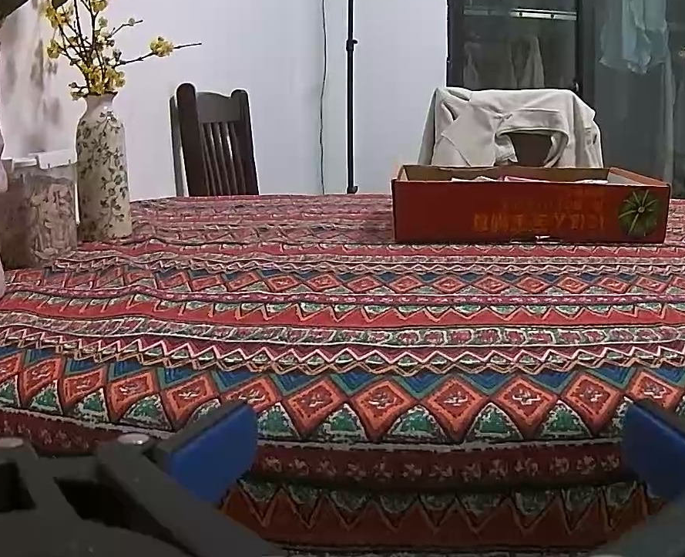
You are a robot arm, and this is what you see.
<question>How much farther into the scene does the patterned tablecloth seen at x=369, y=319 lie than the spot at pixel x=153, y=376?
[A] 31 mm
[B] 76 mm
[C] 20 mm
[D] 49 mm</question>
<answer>B</answer>
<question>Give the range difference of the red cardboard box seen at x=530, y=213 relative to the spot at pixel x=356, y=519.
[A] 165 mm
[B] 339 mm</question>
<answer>B</answer>
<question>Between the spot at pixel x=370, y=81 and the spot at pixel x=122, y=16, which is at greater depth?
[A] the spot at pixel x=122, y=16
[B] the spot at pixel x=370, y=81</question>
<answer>B</answer>
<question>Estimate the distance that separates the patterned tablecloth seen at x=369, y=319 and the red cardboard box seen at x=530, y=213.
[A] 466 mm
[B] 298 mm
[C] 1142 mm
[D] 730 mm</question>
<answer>B</answer>
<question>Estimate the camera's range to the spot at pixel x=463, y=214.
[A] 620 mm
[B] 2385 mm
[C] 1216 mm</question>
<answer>A</answer>
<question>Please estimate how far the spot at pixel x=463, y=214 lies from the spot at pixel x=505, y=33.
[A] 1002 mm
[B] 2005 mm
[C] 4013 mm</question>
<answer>B</answer>
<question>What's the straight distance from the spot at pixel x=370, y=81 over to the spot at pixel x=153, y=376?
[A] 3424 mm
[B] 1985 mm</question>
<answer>B</answer>
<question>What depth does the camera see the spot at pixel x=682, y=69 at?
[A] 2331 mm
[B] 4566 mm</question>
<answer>A</answer>
